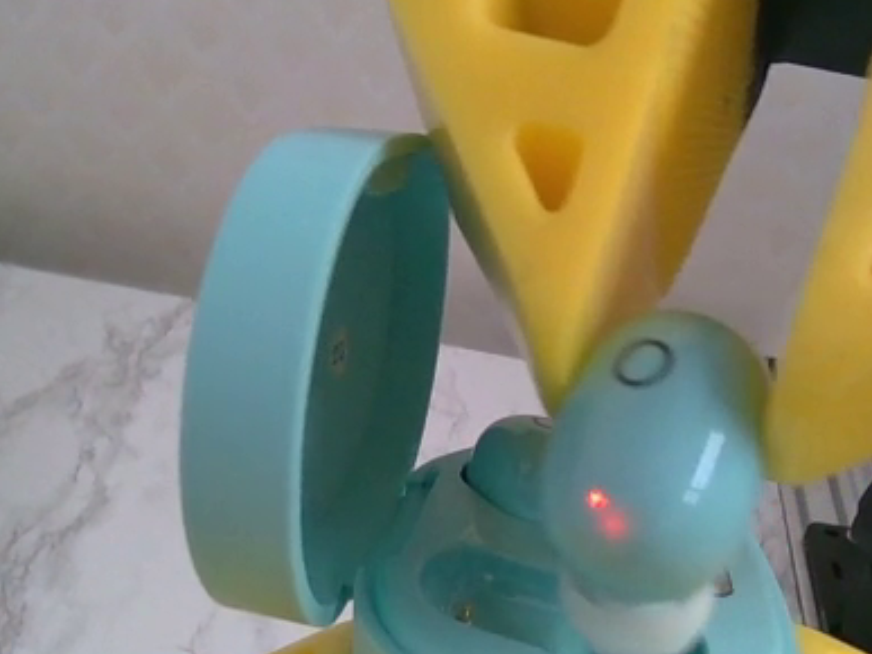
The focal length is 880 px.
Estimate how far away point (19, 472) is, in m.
0.54
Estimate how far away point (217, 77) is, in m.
0.67
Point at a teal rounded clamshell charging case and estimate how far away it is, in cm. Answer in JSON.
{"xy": [323, 292], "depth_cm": 5.4}
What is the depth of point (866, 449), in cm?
6.4
